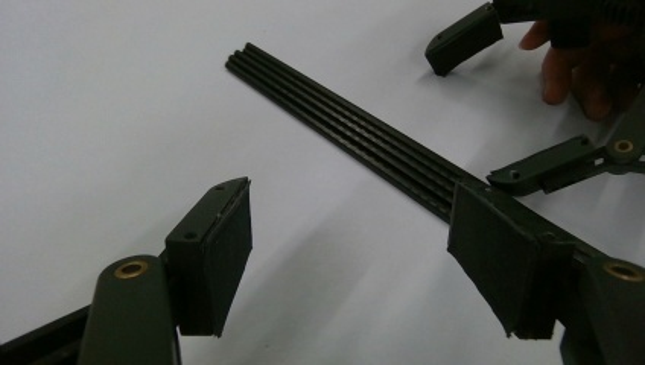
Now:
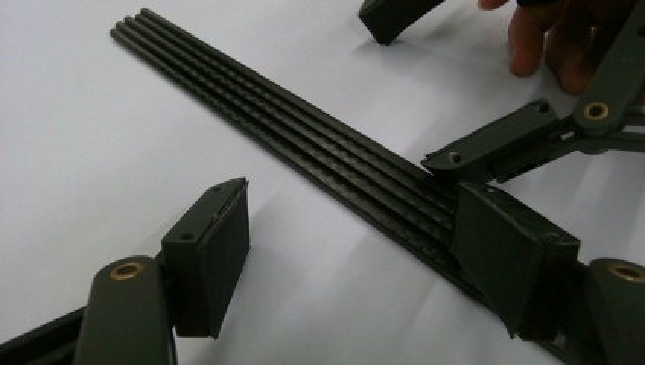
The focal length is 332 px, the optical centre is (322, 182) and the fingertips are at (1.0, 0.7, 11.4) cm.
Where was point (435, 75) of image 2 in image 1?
[483, 103]
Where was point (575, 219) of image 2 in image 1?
[602, 226]
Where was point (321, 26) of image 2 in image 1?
[389, 58]
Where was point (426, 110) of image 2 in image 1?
[479, 133]
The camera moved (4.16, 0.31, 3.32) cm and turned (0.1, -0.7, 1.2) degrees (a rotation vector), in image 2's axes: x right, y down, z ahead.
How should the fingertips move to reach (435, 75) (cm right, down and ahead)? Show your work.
In image 1: (483, 103)
Lens distortion: small
With the camera's turn undone = (483, 103) rotated by (-0.1, 0.7, -1.2) degrees = (486, 100)
Shift in x = 486 − 435 = 51 px
Pixels from centre = 486 − 322 = 164 px
Depth = (focal length × move right − pixels from centre × move ahead) / shift = (332 × 4.16 − 164 × 3.32) / 51 = (1381.12 − 544.48) / 51 = 836.64 / 51 = 16.4 cm
Right of the camera = (x − centre x) × depth / focal length = (435 − 322) × 16.4 / 332 = 5.6 cm
Down from the camera = (y − centre y) × depth / focal length = (75 − 182) × 16.4 / 332 = -5.3 cm
Offset = (right, down, depth) − fingertips = (5.6, -5.3, 16.4) − (1.0, 0.7, 11.4) = (4.6, -6.0, 5.0) cm
Would the fingertips close on that exact spot? no
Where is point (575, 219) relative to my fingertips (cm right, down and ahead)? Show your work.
In image 1: (602, 226)
Lens distortion: small
With the camera's turn undone = (602, 226) rotated by (-0.1, 0.7, -1.2) degrees = (610, 221)
Shift in x = 610 − 575 = 35 px
Pixels from centre = 610 − 322 = 288 px
Depth = (focal length × move right − pixels from centre × move ahead) / shift = (332 × 4.16 − 288 × 3.32) / 35 = (1381.12 − 956.16) / 35 = 424.96 / 35 = 12.1 cm
Right of the camera ≈ 9.4 cm
Down from the camera ≈ 1.4 cm
Offset = (right, down, depth) − fingertips = (9.4, 1.4, 12.1) − (1.0, 0.7, 11.4) = (8.4, 0.7, 0.7) cm
Would the fingertips close on that exact spot? no
